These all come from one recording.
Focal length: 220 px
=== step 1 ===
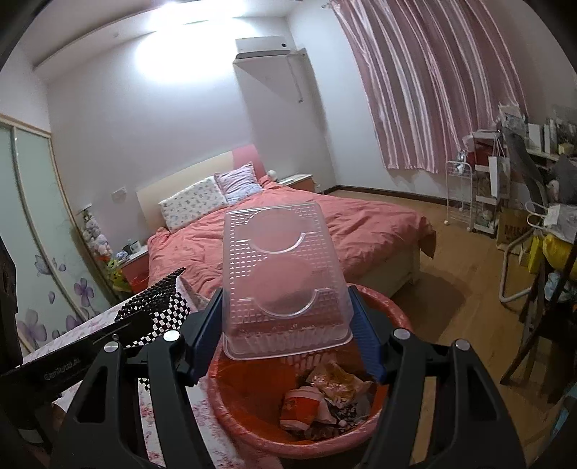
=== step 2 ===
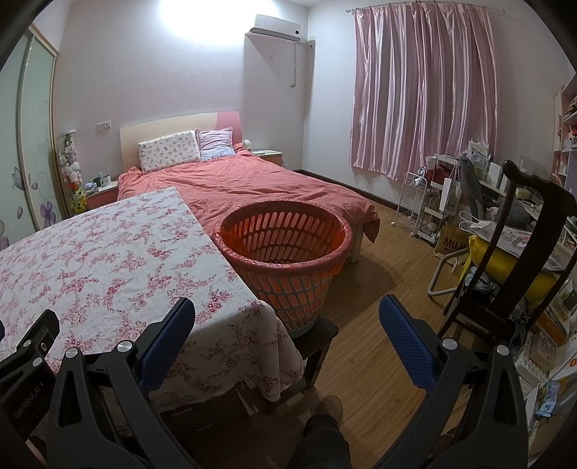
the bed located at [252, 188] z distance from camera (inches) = 56.4
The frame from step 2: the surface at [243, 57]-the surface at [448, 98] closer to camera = surface at [448, 98]
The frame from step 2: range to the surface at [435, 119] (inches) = 64.0
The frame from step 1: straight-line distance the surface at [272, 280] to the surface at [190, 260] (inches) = 50.5
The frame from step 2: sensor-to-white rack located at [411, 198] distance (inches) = 84.8
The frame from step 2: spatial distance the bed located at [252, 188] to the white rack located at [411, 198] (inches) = 68.8
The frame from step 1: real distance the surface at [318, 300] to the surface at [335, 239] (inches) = 35.0
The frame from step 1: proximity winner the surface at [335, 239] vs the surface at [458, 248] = surface at [335, 239]
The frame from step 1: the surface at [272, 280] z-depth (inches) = 4.6
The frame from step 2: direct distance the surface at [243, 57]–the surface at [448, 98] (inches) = 95.9
